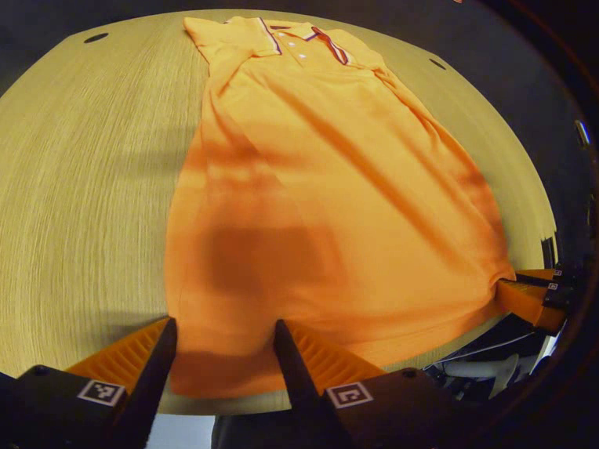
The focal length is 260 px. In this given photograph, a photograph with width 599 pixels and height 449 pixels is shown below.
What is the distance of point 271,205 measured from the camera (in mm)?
173

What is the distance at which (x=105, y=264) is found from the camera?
0.125 metres

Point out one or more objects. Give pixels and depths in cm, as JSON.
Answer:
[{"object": "small square black-and-white tag", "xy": [100, 393], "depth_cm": 4.5}]

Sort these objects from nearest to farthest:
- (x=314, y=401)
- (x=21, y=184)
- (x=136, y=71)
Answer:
(x=314, y=401) < (x=21, y=184) < (x=136, y=71)

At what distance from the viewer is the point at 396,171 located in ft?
0.698

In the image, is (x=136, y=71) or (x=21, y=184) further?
(x=136, y=71)

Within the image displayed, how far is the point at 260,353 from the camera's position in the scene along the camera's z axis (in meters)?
0.139

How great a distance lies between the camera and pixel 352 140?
211 millimetres

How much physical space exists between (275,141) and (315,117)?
0.054 m

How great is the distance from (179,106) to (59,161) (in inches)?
4.98

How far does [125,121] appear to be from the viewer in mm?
166

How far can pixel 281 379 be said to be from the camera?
0.136 metres

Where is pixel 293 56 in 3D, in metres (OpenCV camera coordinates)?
(0.013, -0.245, 0.258)

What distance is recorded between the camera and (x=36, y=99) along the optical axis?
5.71 inches

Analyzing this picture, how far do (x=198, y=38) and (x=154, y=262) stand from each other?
1.145 feet

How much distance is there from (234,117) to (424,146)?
199mm

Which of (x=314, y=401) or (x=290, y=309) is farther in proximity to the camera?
(x=290, y=309)

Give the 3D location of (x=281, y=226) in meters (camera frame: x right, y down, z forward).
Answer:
(-0.012, 0.002, 0.170)
